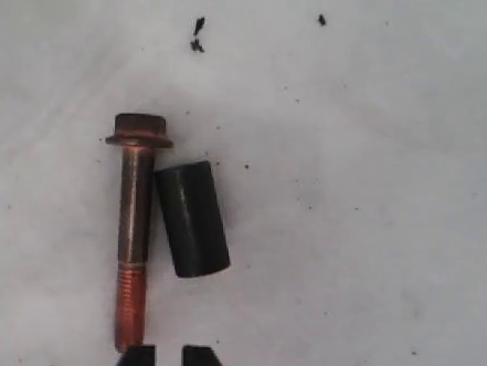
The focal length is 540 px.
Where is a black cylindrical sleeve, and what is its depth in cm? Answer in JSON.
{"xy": [193, 219], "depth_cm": 15.9}
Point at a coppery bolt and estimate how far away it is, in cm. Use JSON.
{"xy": [133, 249], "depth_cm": 16.4}
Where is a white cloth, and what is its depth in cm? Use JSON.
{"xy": [384, 333], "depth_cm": 18.7}
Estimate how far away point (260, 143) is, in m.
0.177
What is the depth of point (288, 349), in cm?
18.3
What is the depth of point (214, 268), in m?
0.161
